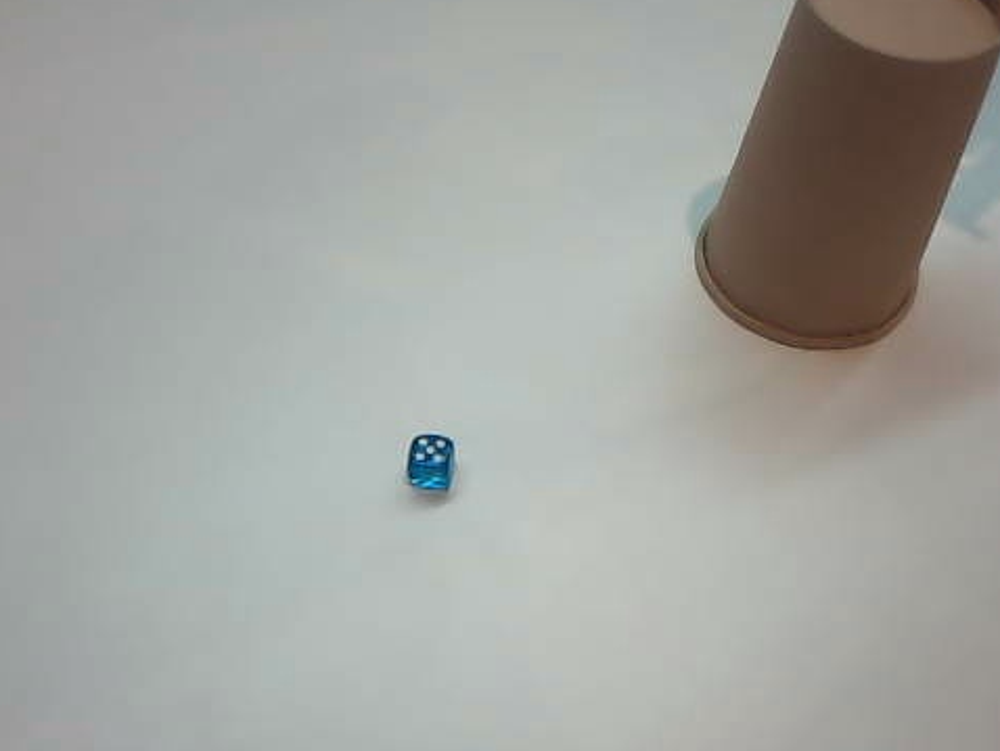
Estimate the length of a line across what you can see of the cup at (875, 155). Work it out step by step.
True span ≈ 5.7 cm
Opposite edges: (753, 111), (950, 182)
Span in the image = √((950 - 753)² + (182 - 111)²) = 209 px
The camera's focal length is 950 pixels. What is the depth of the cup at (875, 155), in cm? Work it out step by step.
Distance = focal length × true span / span in the image = 950 × 5.7 / 209 = 25.9 cm
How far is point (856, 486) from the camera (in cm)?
27.1
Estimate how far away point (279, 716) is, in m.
0.227
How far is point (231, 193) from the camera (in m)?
0.324
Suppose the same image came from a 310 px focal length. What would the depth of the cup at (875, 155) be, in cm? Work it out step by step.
Distance = focal length × true span / span in the image = 310 × 5.7 / 209 = 8.5 cm
